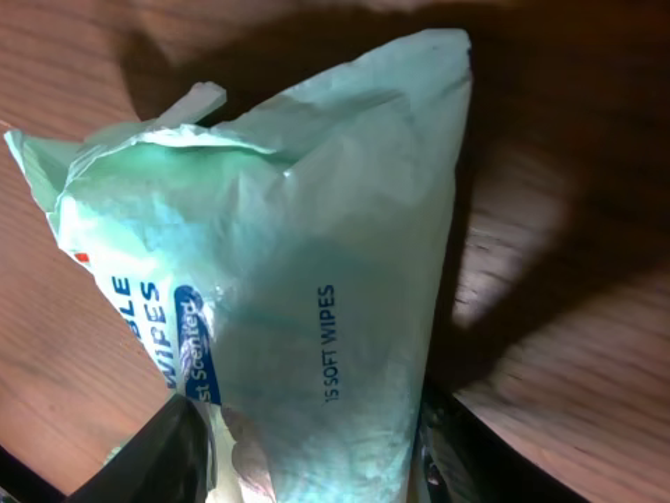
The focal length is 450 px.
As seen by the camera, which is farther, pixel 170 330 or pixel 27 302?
pixel 27 302

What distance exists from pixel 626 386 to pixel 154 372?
13.0 centimetres

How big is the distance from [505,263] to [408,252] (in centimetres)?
1.9

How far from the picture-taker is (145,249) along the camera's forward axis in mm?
64

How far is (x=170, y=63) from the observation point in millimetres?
79

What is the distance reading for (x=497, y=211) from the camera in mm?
70

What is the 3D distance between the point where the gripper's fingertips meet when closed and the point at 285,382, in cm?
2.8

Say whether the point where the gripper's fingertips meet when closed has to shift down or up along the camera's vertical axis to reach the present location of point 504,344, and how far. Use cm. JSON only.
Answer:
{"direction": "up", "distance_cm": 1.8}

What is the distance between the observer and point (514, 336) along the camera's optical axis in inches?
3.16

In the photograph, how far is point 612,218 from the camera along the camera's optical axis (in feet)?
0.21

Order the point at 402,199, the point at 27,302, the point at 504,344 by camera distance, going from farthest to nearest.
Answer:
the point at 27,302 → the point at 504,344 → the point at 402,199

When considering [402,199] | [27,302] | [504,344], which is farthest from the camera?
[27,302]

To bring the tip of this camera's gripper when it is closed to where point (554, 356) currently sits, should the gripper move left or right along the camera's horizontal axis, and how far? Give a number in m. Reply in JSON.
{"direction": "right", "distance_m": 0.045}

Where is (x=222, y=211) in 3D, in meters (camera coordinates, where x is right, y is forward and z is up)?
(-0.015, 0.061, 0.005)

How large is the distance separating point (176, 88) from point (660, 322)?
0.09m

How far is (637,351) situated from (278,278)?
0.182ft

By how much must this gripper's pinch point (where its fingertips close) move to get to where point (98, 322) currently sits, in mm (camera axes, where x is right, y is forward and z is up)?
(-71, 52, 11)

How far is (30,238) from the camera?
137 millimetres

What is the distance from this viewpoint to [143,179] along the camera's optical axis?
64 mm

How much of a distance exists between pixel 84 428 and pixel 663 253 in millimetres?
243

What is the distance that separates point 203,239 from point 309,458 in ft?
0.14

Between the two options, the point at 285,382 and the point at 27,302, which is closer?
the point at 285,382

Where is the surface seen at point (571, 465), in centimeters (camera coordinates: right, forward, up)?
(4.5, 9.1, -4.1)

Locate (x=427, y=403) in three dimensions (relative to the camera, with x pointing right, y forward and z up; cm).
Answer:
(1.6, 8.2, -2.7)

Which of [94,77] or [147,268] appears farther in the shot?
[94,77]

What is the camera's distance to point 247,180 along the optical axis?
0.06 meters

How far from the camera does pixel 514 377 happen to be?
0.279ft
